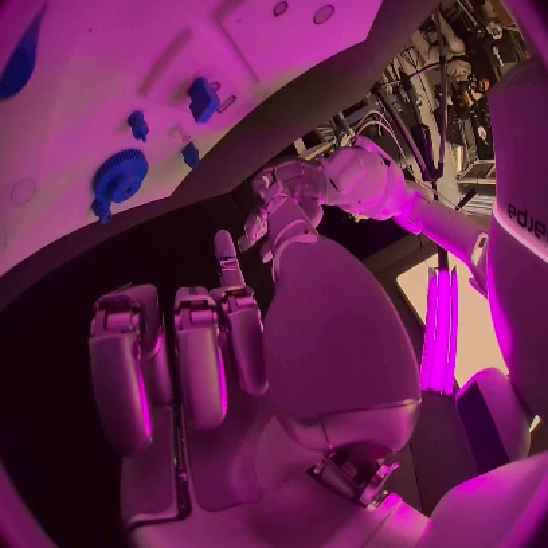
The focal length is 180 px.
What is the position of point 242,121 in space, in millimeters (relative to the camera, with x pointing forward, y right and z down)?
(241, -49, -190)

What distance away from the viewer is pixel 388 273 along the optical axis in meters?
2.399

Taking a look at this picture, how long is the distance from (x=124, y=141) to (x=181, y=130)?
2.44 inches

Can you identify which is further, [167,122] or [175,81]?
[167,122]

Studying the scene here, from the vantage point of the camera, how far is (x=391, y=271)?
237.4cm

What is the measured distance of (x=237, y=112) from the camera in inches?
7.60

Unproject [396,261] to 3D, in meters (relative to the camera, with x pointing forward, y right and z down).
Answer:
(2.458, 1.926, -0.154)

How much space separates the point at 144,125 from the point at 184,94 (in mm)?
38

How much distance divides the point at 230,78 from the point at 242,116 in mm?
101

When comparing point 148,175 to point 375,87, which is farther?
point 375,87

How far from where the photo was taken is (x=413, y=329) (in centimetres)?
155.5

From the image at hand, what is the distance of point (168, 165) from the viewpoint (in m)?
0.208

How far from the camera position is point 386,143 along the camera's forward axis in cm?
102.5

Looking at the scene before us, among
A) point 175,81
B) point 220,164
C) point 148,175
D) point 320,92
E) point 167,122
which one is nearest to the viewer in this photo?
point 175,81

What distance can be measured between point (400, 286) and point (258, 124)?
2.376 meters

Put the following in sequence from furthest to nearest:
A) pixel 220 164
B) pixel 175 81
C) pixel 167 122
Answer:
pixel 220 164
pixel 167 122
pixel 175 81

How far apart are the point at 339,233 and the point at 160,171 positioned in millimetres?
3190

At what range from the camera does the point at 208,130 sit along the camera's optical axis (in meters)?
0.201

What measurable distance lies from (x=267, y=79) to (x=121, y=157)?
0.553 feet

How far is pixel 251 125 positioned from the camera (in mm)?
276

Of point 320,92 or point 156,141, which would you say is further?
point 320,92

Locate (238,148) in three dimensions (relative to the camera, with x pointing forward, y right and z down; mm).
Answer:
(346, -76, -214)

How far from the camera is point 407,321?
64.95 inches
